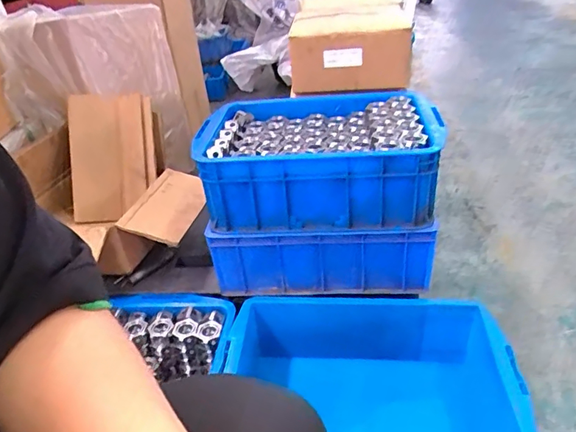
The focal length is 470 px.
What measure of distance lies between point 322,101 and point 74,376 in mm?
867

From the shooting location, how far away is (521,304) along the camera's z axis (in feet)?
3.478

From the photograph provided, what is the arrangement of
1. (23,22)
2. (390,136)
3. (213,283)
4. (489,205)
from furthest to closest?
(489,205), (23,22), (213,283), (390,136)

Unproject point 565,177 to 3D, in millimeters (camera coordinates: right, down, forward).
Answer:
(905, -126, 1548)

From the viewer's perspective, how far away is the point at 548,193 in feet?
4.866

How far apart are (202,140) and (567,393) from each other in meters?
0.818

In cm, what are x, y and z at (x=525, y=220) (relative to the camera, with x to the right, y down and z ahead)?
(66.8, 1.3, 133.2)

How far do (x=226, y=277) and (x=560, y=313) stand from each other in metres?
0.717

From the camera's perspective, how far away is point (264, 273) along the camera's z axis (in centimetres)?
88.8

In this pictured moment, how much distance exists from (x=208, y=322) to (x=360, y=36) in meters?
0.663

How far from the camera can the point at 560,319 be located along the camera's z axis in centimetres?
100.3

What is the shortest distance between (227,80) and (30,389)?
8.864 feet

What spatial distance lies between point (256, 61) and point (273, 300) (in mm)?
2035

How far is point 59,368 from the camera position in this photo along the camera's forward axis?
0.232 meters

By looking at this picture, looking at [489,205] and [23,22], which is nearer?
[23,22]

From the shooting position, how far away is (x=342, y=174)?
30.27 inches

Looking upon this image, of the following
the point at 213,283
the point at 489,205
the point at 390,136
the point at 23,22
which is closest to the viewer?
the point at 390,136

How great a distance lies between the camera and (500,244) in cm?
126.2

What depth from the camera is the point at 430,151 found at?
0.729 metres

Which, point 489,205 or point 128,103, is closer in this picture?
point 128,103

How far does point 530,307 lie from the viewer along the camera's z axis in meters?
1.046

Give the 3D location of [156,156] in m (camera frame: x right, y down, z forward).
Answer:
(-0.322, -0.145, 1.159)

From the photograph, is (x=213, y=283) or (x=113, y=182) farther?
(x=113, y=182)
